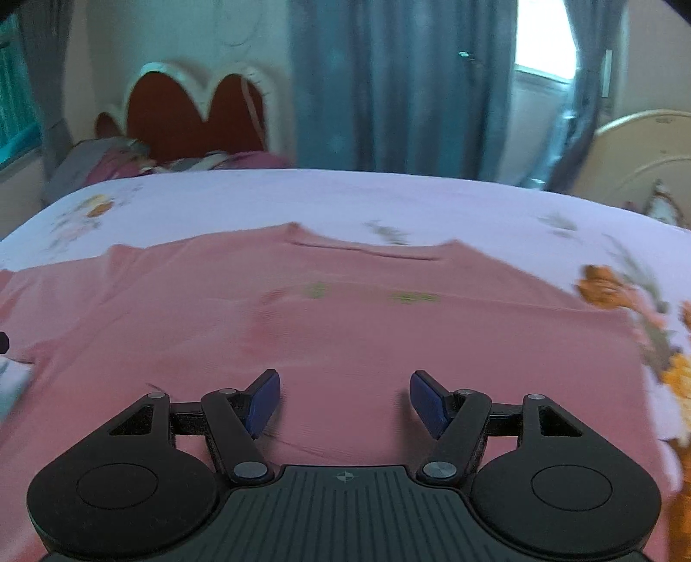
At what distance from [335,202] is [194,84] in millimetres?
1349

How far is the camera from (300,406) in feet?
0.574

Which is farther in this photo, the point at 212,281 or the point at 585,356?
the point at 212,281

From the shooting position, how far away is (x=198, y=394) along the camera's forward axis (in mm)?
179

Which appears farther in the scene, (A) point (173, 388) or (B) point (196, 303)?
(B) point (196, 303)

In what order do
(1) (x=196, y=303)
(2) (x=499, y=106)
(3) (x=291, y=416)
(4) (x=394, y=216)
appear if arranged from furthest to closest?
(2) (x=499, y=106), (4) (x=394, y=216), (1) (x=196, y=303), (3) (x=291, y=416)

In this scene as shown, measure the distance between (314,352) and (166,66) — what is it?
1.687m

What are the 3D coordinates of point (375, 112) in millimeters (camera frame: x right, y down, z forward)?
(104, -691, 1028)

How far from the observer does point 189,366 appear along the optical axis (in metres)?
0.195

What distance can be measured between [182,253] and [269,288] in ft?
0.403

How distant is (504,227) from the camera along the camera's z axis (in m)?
0.324

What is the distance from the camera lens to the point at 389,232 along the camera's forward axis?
0.318 m

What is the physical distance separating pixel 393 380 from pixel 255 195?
32.1cm

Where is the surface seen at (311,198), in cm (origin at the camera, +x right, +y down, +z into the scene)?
(-4.4, -12.7, 38.2)

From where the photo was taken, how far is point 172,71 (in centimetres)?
107.9

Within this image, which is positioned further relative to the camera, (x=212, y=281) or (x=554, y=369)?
(x=212, y=281)

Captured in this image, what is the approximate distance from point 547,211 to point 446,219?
0.158 metres

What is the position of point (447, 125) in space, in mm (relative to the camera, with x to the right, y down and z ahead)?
(361, -631, 993)

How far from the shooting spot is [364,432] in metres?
0.162

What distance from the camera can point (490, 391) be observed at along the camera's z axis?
0.177 meters

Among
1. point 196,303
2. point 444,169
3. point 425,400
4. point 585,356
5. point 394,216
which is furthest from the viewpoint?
point 444,169

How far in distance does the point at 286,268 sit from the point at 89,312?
20.2 centimetres

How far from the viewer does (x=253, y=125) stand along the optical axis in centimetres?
119.3
